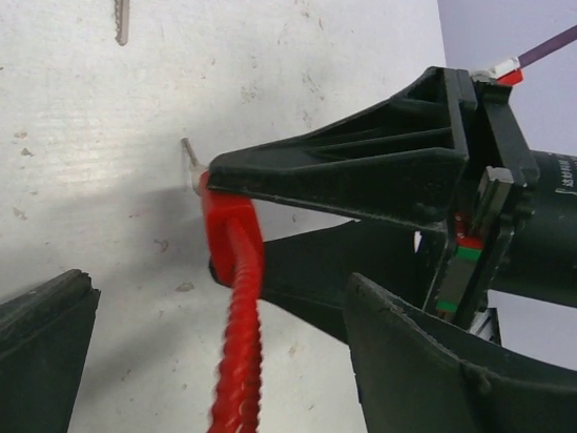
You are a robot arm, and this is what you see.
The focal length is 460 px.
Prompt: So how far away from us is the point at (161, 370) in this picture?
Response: 0.194m

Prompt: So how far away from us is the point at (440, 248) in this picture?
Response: 0.151m

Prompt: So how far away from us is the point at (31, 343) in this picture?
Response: 0.096m

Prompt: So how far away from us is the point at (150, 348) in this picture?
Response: 0.190m

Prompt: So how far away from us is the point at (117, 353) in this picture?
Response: 0.176m

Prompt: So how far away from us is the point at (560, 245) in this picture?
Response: 0.165m

